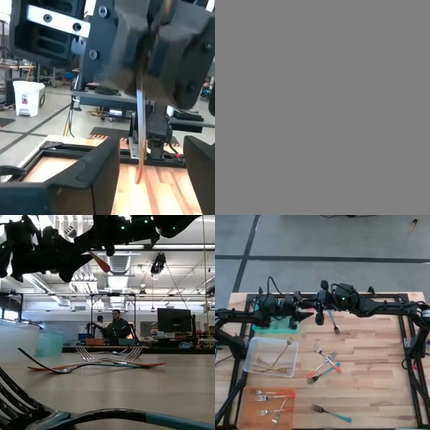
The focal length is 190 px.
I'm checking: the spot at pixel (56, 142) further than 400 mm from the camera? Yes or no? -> yes
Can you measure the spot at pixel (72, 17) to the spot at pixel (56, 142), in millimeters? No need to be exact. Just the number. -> 612
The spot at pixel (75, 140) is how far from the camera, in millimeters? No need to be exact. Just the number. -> 749
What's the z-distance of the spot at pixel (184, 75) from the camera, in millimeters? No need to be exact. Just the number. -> 109
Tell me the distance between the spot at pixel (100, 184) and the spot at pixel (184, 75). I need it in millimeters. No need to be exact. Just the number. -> 78
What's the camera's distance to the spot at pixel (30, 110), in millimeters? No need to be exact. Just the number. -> 3706
